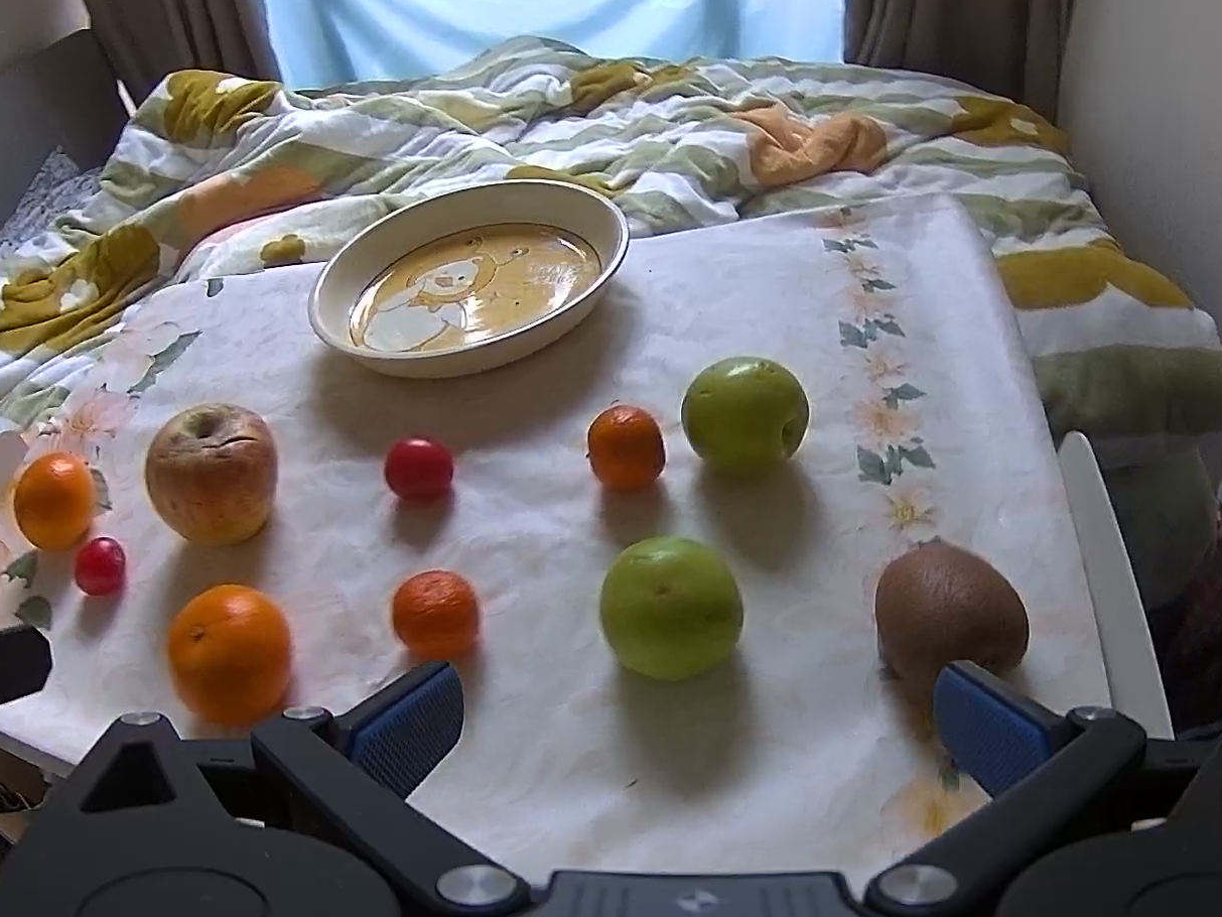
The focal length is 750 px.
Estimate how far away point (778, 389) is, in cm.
30.3
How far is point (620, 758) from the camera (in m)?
0.249
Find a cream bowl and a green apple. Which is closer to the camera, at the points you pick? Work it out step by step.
Cream bowl: at (569, 209), depth ≈ 46.3 cm
Green apple: at (670, 600), depth ≈ 24.3 cm
Depths: 24.3 < 46.3
Answer: green apple
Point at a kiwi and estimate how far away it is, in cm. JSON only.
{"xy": [944, 604], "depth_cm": 24.6}
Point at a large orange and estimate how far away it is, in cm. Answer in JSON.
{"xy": [228, 636], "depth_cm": 23.8}
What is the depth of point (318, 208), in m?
0.832
